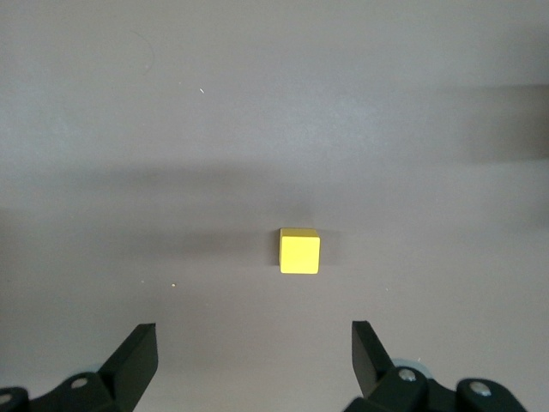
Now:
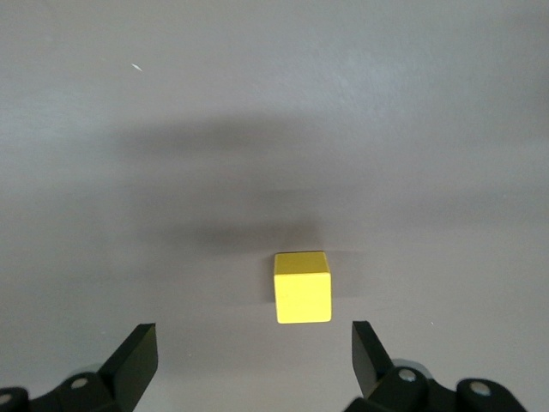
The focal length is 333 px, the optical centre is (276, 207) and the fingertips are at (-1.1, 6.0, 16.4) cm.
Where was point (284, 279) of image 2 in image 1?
[287, 240]
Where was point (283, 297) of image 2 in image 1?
[285, 253]
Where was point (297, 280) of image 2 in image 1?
[296, 241]
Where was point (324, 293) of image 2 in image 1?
[314, 252]
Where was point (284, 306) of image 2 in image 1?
[285, 260]
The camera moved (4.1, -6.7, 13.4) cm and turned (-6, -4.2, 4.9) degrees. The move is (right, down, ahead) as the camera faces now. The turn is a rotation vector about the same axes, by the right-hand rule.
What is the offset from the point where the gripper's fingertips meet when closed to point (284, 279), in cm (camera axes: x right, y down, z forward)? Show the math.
In image 1: (287, 240)
Lens distortion: small
With the camera's turn undone = (287, 240) rotated by (6, 4.2, -4.9) degrees = (313, 203)
Disparity in y = 203 − 279 = -76 px
Pixels from centre = 203 − 207 = -4 px
Depth = (focal length × move down − pixels from centre × move ahead) / disparity = (333 × (-6.7) − (-4) × 13.4) / (-76) = (-2231.1 − (-53.6)) / (-76) = -2177.5 / (-76) = 28.7 cm
Right of the camera = (x − centre x) × depth / focal length = (284 − 276) × 28.7 / 333 = 0.7 cm
Down from the camera = (y − centre y) × depth / focal length = (279 − 207) × 28.7 / 333 = 6.2 cm
From the fingertips = (right, down, depth) − fingertips = (0.7, 6.2, 28.7) − (-1.1, 6.0, 16.4) = (1.8, 0.2, 12.3) cm
Is that point where the fingertips would close? no
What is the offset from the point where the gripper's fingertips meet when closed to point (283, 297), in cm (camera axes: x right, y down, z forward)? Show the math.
In image 1: (285, 253)
Lens distortion: small
With the camera's turn undone = (285, 253) rotated by (6, 4.2, -4.9) degrees = (312, 216)
Disparity in y = 216 − 297 = -81 px
Pixels from centre = 216 − 207 = 9 px
Depth = (focal length × move down − pixels from centre × move ahead) / disparity = (333 × (-6.7) − 9 × 13.4) / (-81) = (-2231.1 − 120.6) / (-81) = -2351.7 / (-81) = 29.0 cm
Right of the camera = (x − centre x) × depth / focal length = (283 − 276) × 29.0 / 333 = 0.6 cm
Down from the camera = (y − centre y) × depth / focal length = (297 − 207) × 29.0 / 333 = 7.8 cm
From the fingertips = (right, down, depth) − fingertips = (0.6, 7.8, 29.0) − (-1.1, 6.0, 16.4) = (1.7, 1.8, 12.6) cm
Is that point where the fingertips would close? no
